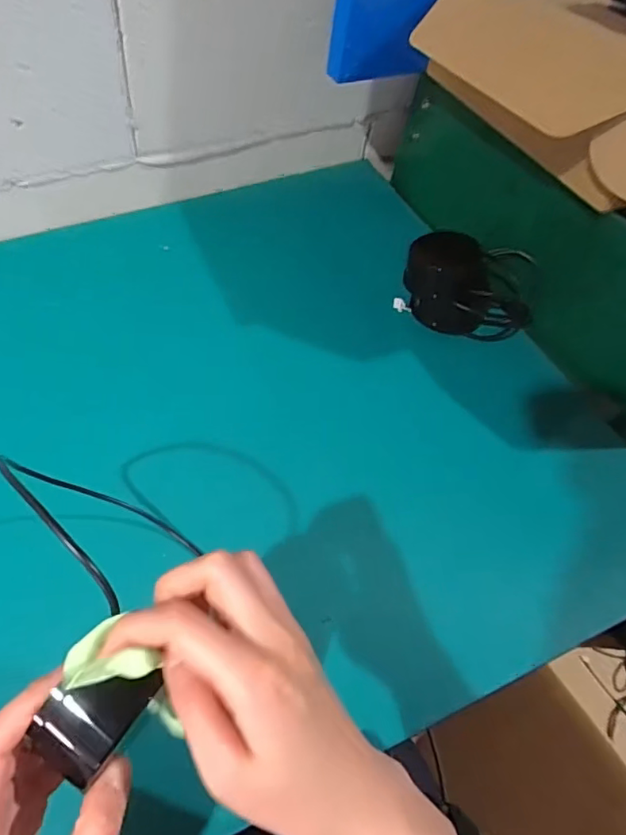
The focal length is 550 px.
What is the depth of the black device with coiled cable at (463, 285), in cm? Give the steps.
Edges: (394, 304), (528, 305)
True span ≈ 13.6 cm
Apparent span = √((528 - 394)² + (305 - 304)²) = 134 px
Distance = focal length · true span / apparent span = 550 · 13.6 / 134 = 55.8 cm
